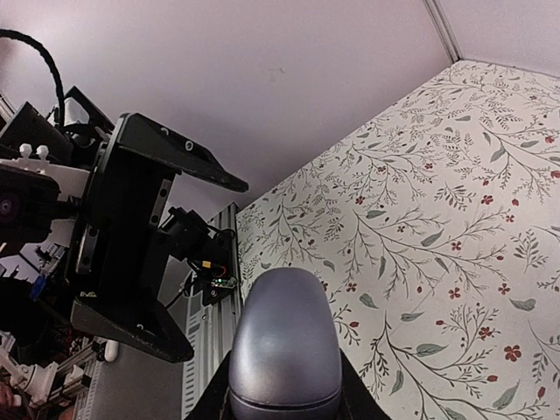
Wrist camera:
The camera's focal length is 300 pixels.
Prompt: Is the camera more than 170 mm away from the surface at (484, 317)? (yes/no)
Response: yes

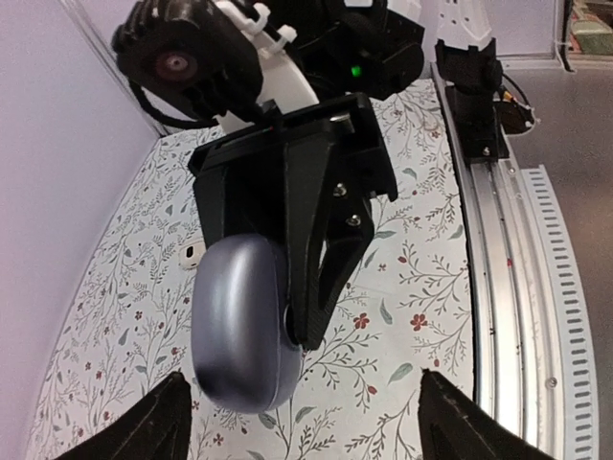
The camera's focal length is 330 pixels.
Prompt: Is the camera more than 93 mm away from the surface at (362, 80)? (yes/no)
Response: yes

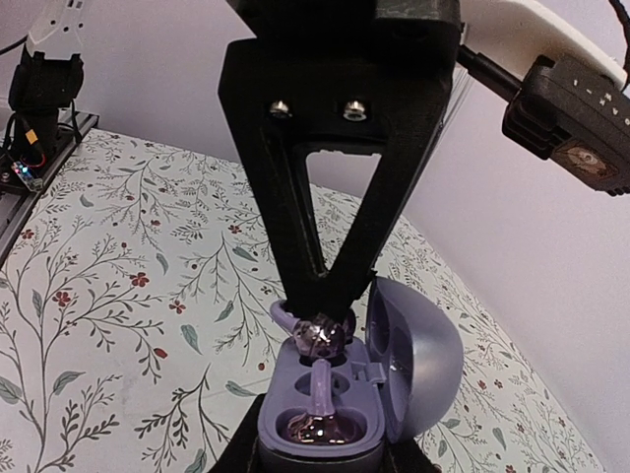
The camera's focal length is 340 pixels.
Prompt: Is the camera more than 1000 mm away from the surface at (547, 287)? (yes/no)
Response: no

